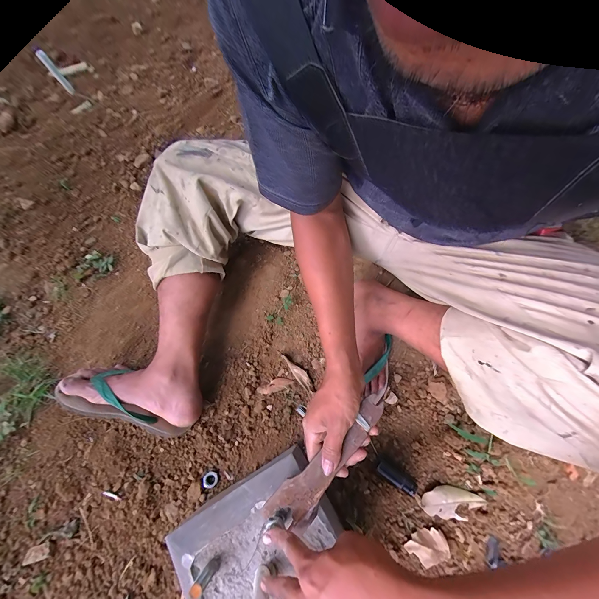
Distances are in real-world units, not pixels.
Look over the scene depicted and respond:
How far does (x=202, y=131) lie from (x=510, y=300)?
824mm

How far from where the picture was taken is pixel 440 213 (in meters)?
0.19

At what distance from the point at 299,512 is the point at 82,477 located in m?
0.44

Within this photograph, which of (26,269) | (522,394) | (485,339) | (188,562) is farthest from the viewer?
(26,269)

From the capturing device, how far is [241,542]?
0.37 metres

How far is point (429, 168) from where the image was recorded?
178mm

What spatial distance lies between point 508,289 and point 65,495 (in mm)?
786

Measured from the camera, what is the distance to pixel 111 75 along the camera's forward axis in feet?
2.76

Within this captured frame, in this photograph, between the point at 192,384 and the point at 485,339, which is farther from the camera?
the point at 192,384

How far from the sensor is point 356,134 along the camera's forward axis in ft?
0.70

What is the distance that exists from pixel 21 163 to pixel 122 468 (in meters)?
0.77

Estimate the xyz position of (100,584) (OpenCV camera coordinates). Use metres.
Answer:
(-0.330, 0.472, 0.448)

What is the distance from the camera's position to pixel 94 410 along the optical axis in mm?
486

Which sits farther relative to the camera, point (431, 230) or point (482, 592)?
point (431, 230)

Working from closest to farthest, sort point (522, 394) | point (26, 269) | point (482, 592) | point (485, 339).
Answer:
point (482, 592) → point (522, 394) → point (485, 339) → point (26, 269)

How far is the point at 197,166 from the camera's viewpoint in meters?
0.46

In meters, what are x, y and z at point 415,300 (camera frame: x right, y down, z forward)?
(0.189, 0.001, 0.441)

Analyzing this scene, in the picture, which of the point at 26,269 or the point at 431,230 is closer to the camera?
the point at 431,230

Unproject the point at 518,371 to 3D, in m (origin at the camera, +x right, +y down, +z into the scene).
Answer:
(0.224, 0.074, 0.278)

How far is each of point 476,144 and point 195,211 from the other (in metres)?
0.41

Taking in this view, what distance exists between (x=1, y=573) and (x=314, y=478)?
1.910ft

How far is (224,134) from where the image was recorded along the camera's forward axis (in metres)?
0.76

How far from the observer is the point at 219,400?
53.1cm
